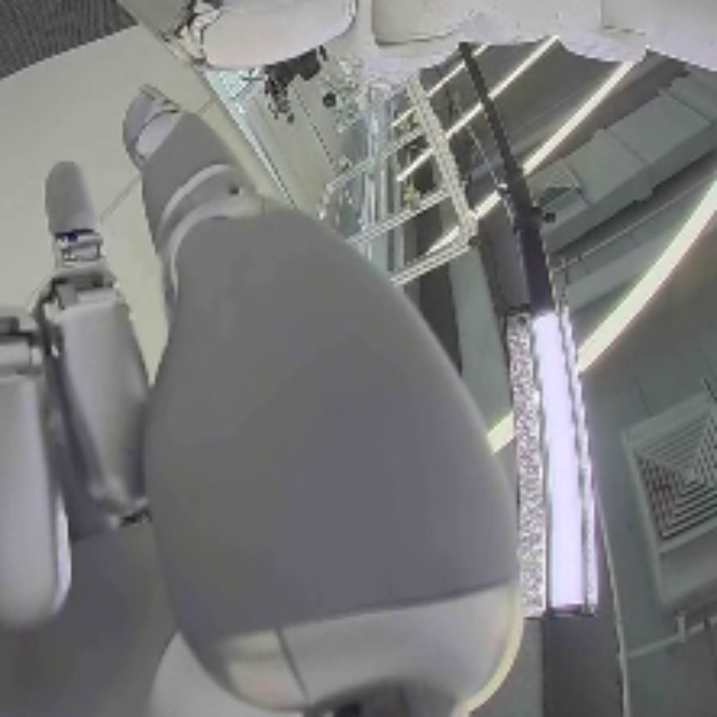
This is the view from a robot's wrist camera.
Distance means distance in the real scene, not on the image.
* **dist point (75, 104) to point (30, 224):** 30.6 cm
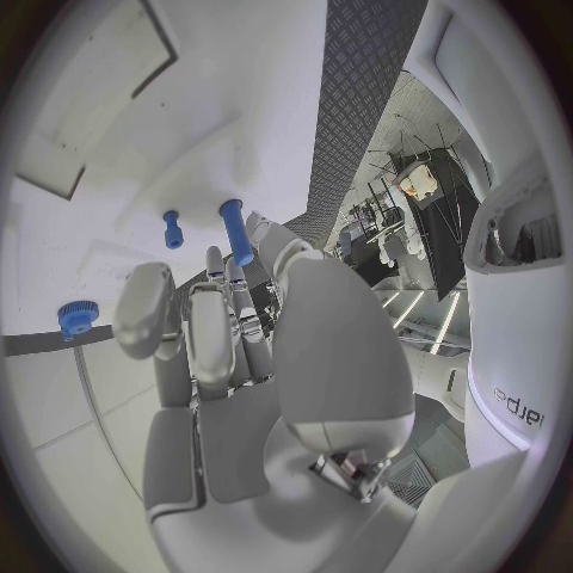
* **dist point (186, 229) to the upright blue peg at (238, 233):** 4.9 cm
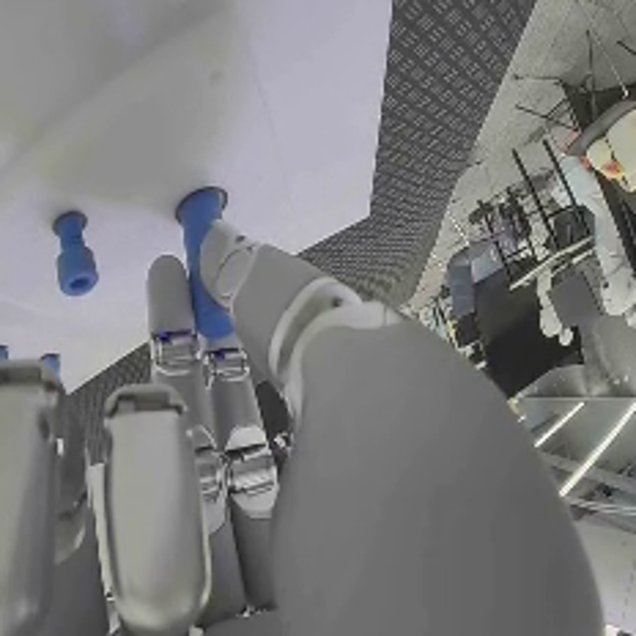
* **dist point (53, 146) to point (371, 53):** 10.3 cm
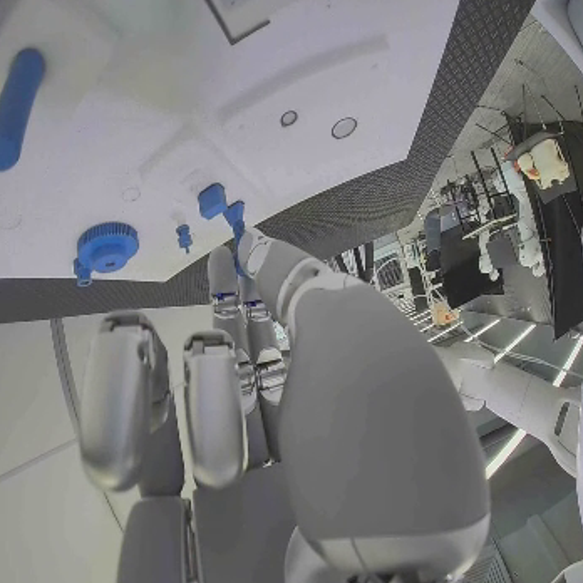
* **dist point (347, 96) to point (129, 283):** 32.9 cm
